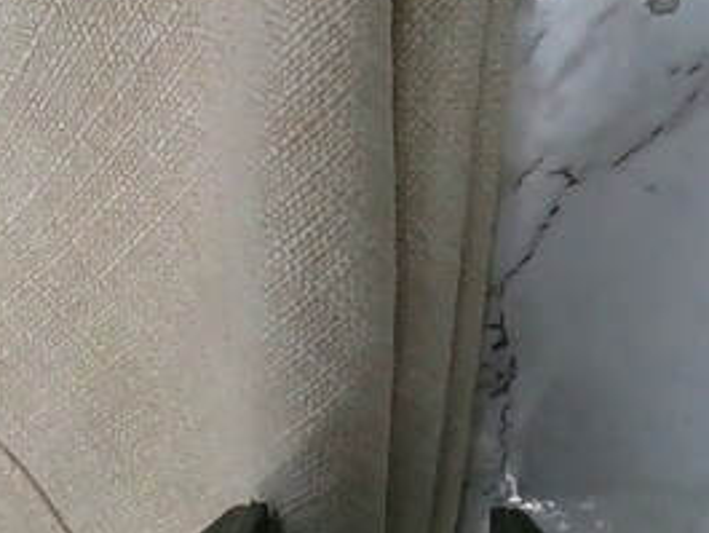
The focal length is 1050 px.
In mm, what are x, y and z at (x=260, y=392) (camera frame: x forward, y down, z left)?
(135, 16, 12)

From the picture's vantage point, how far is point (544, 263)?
0.457ft

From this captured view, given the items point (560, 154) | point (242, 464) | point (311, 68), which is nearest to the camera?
point (311, 68)

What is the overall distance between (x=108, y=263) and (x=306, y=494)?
50 mm

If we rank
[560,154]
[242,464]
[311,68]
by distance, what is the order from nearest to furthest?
[311,68]
[560,154]
[242,464]

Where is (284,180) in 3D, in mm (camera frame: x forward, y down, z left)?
(118, -9, 8)

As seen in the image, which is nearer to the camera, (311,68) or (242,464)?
(311,68)

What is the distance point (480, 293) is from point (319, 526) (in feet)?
0.12

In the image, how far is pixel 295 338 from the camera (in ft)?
0.41

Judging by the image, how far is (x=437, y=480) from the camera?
0.15m

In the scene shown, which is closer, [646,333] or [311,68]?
[311,68]

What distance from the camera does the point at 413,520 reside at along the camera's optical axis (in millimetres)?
144

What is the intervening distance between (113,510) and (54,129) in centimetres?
7.0

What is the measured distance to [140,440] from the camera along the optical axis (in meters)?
0.18

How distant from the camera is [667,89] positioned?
0.13m

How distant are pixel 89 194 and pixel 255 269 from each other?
40 millimetres

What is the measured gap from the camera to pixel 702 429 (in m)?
0.14

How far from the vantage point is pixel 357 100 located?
0.11 metres

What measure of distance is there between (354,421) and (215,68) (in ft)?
0.16

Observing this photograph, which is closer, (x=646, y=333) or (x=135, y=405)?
(x=646, y=333)

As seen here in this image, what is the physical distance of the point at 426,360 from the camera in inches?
5.28

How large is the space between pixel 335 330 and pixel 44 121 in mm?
58

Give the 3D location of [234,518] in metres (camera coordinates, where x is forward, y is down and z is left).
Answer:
(0.136, 0.033, 0.016)
